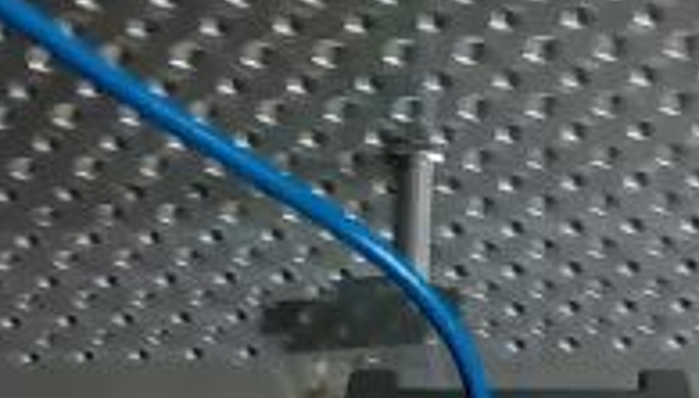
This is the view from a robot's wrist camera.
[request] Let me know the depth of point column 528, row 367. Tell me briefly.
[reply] Roughly 40.4 centimeters.
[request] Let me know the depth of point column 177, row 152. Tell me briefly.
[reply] Roughly 34.6 centimeters.
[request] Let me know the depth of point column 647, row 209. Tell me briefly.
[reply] Roughly 34.4 centimeters.
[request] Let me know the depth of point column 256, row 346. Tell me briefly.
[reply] Roughly 40.7 centimeters.
